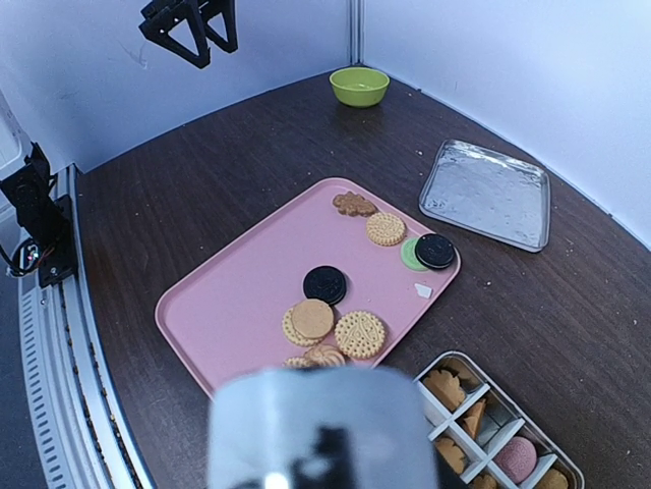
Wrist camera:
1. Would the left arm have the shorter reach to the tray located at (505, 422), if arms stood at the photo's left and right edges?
no
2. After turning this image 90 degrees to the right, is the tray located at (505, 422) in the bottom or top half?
bottom
